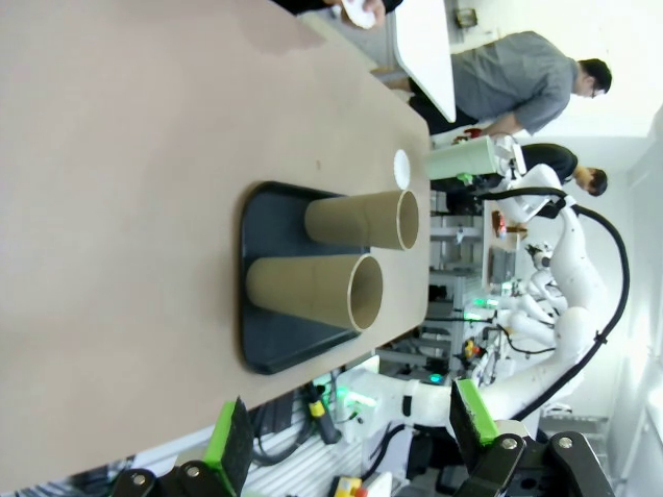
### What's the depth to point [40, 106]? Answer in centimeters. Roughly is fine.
Depth: 24 centimeters.

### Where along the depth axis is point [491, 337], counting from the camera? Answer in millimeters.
Roughly 2631 millimeters from the viewpoint.

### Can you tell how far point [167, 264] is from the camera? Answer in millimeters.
Maybe 375 millimeters.

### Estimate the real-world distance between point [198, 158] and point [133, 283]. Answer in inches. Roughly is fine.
I'd say 6 inches.

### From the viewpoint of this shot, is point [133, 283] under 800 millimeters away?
Yes.

